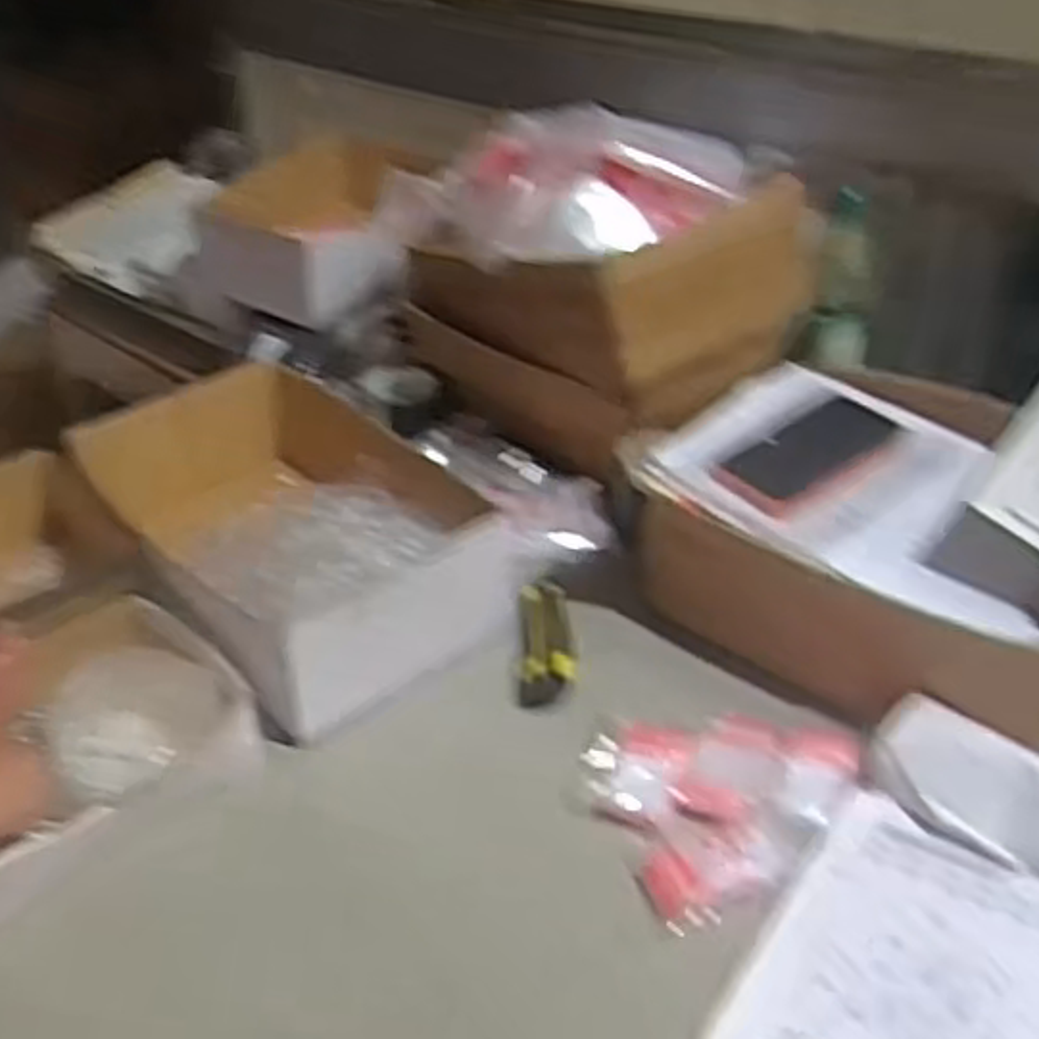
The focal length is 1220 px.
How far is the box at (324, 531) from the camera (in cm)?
102.6
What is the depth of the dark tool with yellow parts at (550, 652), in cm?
96.1
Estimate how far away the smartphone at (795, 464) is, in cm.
93.9
